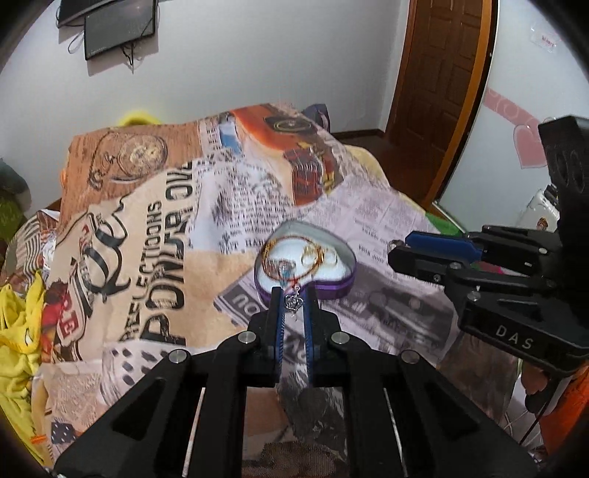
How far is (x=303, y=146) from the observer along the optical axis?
534mm

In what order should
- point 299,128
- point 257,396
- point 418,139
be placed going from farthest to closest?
point 418,139 > point 299,128 > point 257,396

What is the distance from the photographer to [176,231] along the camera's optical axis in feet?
0.795

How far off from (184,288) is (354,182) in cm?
31.0

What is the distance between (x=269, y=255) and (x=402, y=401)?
0.197 meters

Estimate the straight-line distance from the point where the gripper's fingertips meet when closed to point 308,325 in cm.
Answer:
4.1

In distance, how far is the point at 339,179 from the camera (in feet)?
1.264

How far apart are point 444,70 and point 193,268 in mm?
2051

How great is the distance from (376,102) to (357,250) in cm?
206.3

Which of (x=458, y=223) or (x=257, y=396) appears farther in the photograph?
(x=458, y=223)

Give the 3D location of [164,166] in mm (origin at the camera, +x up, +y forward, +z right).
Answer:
(157, 427, -291)

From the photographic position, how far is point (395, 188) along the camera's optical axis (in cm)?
145.6

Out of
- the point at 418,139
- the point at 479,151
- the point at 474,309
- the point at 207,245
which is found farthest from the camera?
the point at 418,139

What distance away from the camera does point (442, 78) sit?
3.800 ft

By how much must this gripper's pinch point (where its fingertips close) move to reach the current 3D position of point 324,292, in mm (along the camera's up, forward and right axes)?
(-19, 82, 28)

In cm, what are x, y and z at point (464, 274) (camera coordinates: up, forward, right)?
(-1.9, 9.0, 8.6)

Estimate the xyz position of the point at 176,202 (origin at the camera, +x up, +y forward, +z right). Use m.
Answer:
(0.049, 0.282, -0.166)

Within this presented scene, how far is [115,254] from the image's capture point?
0.222 meters

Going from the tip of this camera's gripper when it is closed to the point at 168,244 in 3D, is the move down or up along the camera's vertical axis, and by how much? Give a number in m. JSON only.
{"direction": "up", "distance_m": 0.027}

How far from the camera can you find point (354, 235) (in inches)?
11.22

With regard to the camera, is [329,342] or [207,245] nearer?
[329,342]

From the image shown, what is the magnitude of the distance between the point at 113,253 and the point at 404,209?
0.430 meters

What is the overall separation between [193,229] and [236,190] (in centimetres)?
9.8

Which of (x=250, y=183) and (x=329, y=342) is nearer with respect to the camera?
(x=329, y=342)

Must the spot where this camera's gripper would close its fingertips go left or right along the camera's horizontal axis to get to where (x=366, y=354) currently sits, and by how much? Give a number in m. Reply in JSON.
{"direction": "right", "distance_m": 0.025}

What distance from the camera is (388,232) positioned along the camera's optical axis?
11.37 inches

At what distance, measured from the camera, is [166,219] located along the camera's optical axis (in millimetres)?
267
